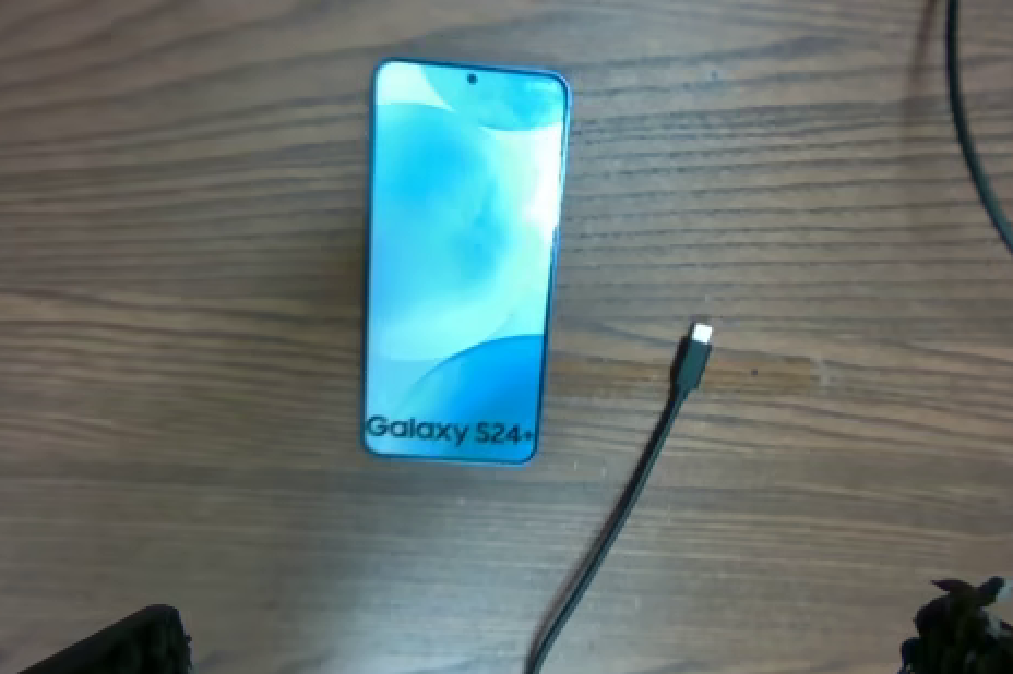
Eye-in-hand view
the phone size along longest axis: 154mm
the phone breadth: 72mm
the phone distance to camera: 267mm
